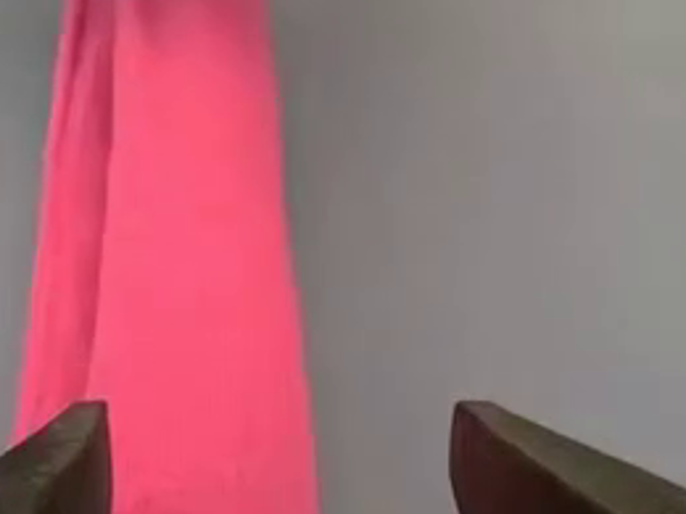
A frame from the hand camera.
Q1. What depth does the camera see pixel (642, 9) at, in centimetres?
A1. 33.0

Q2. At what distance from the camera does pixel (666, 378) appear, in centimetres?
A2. 22.8

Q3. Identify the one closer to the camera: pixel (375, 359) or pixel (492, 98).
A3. pixel (375, 359)

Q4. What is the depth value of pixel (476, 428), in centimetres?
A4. 10.2

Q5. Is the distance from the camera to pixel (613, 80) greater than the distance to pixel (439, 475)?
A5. Yep.

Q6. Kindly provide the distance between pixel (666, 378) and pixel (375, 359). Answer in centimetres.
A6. 7.5

